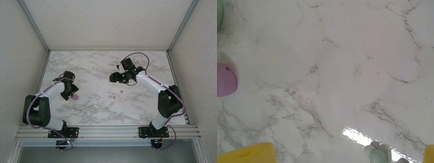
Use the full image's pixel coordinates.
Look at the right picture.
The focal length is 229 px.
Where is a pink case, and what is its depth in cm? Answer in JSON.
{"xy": [220, 78], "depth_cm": 32.8}
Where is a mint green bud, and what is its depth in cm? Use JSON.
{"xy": [377, 159], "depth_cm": 21.3}
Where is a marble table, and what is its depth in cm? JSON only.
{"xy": [337, 41], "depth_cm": 24.6}
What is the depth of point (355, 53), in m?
0.235
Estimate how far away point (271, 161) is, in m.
0.089
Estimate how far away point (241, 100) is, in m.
0.345
